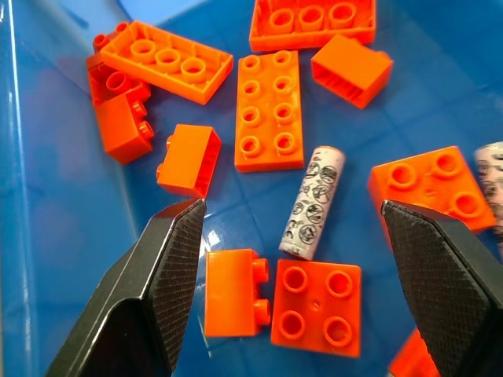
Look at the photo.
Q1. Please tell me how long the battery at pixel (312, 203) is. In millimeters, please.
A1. Roughly 50 millimeters.

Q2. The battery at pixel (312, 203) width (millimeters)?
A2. Somewhere near 14 millimeters.

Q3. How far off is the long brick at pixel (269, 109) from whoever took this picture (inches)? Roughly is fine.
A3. Approximately 6 inches.

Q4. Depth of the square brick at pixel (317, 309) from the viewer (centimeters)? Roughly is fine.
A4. I'd say 11 centimeters.

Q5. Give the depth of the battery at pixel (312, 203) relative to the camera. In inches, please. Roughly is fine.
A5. Roughly 5 inches from the viewpoint.

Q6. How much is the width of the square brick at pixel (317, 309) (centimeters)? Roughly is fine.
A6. 3 centimeters

